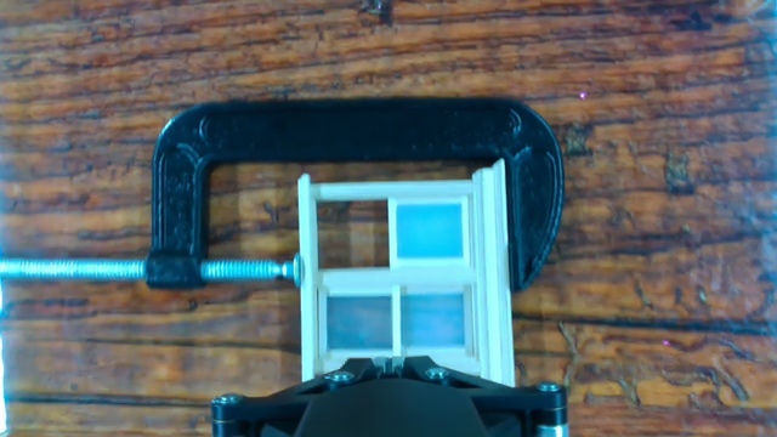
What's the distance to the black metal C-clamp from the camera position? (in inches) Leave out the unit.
15.9
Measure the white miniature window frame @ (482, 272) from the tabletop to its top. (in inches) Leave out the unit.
0.8
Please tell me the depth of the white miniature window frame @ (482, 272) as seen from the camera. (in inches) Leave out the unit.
15.5
